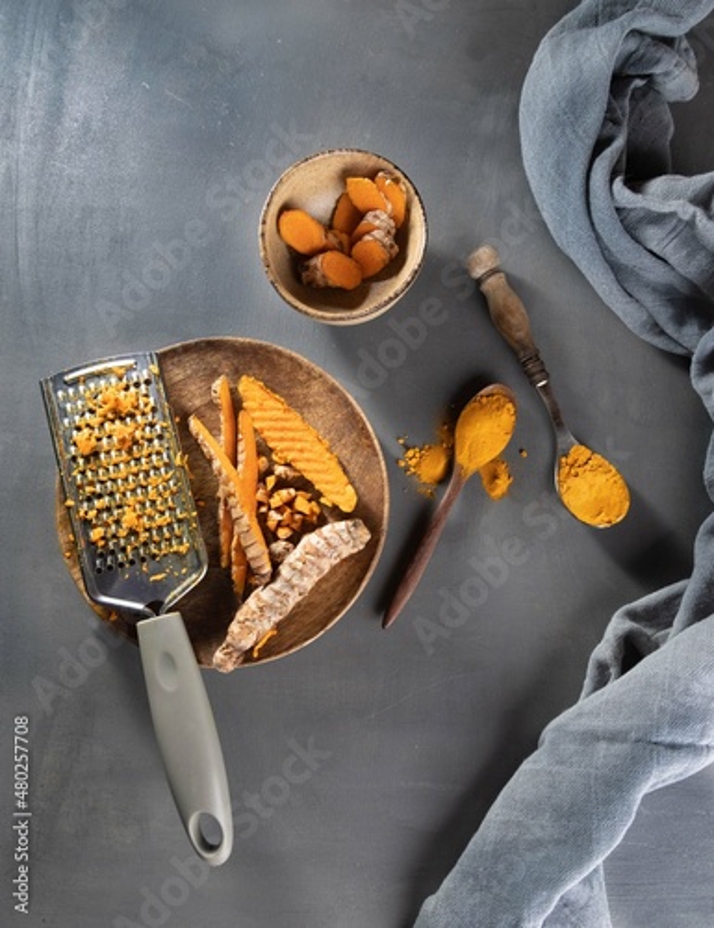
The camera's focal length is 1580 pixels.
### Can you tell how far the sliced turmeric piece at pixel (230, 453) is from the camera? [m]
~0.835 m.

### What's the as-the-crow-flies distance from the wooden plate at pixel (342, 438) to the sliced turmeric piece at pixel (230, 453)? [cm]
~6.0 cm.

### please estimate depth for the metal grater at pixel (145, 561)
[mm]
~808 mm.

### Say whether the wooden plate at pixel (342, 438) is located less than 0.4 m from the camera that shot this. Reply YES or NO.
NO.

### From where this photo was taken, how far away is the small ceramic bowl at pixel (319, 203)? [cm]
~84.5 cm.

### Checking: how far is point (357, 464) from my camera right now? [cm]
~84.4 cm.

